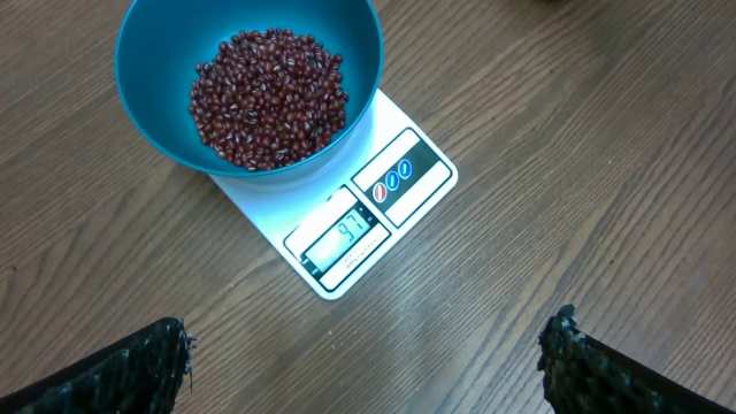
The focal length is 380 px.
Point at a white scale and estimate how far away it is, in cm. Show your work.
Location: (334, 216)
Opposite edges: (270, 242), (405, 114)
Span in pixels = √((405 - 270)² + (242 - 114)²) = 186 px
Physical span ≈ 15.2 cm
Distance from the camera = focal length × physical span / span in pixels = 380 × 15.2 / 186 = 31.1 cm
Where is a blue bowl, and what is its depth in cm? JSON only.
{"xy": [173, 33], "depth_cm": 26.8}
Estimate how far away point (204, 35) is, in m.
0.288
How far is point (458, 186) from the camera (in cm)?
32.5
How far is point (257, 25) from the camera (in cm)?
30.2
